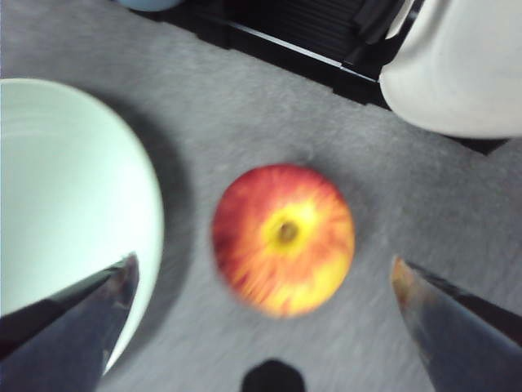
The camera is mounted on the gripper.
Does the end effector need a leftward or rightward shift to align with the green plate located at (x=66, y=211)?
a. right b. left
b

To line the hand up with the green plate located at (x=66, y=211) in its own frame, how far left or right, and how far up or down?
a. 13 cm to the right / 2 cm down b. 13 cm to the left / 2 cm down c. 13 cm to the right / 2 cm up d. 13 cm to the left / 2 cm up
b

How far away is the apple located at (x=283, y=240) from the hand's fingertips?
3 cm

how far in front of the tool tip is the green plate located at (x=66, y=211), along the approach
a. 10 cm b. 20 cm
a

